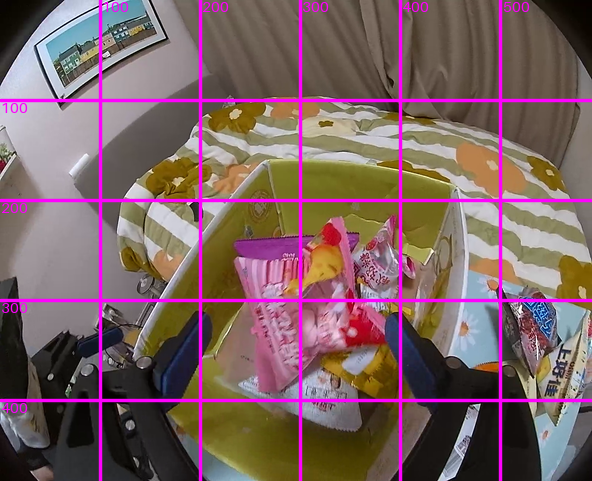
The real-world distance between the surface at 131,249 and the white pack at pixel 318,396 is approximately 90.2 cm.
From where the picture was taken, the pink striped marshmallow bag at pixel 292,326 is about 15.9 cm away.
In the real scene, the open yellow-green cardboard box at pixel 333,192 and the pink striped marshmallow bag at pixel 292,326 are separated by 19.2 cm, point to point.
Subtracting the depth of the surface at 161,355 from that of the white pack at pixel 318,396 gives 9.0 cm.
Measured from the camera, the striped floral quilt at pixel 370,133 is 81.8 cm away.
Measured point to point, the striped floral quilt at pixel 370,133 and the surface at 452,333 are 90.6 cm apart.
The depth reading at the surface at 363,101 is 102.9 cm.
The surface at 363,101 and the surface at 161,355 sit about 137.1 cm from each other.
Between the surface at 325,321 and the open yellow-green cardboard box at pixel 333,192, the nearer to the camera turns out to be the surface at 325,321.
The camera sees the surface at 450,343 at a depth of 12.3 cm.
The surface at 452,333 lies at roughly 12.7 cm from the camera.
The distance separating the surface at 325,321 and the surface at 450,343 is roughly 9.5 cm.
